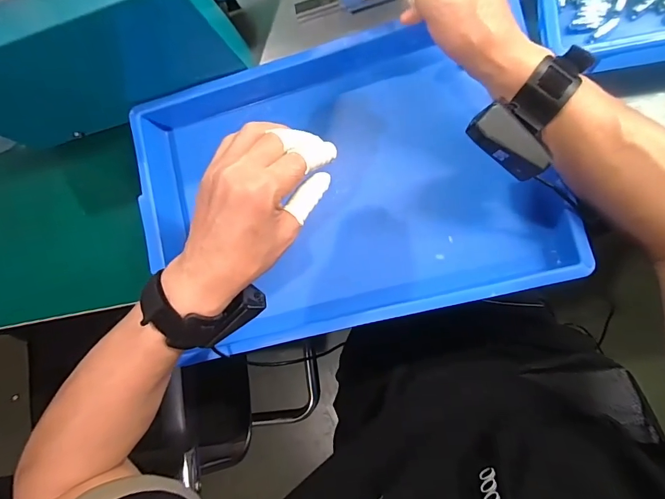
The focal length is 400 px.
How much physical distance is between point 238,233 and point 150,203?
0.686 feet

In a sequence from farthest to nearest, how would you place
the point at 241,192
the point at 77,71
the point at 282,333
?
1. the point at 77,71
2. the point at 282,333
3. the point at 241,192

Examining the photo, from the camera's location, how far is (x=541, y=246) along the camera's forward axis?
0.386m

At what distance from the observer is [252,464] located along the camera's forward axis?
4.127ft

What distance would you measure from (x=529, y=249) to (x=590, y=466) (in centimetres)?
20.6

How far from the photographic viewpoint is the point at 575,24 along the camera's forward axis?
1.296ft

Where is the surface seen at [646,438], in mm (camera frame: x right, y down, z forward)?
(346, 208, 407)

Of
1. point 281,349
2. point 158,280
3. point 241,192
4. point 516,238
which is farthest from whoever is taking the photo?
point 281,349

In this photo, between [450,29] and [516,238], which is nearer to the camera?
[450,29]

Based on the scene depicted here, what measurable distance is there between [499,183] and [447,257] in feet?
0.298

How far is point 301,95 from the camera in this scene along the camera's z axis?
473 mm

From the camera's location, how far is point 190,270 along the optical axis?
0.310 meters

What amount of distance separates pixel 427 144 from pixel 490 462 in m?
0.301

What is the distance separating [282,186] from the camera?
0.973 feet

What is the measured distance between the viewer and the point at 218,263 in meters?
0.304

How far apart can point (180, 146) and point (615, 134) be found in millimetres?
456

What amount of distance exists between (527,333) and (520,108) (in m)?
0.309

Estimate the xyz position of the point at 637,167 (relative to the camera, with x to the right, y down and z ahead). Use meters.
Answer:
(0.232, -0.062, 0.288)

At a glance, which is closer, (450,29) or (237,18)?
(450,29)

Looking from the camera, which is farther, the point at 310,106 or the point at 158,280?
the point at 310,106

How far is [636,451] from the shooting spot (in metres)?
0.249

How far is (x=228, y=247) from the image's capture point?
0.301 m

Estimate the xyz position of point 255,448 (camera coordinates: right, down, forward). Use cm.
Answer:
(-23.9, 63.4, 127.5)
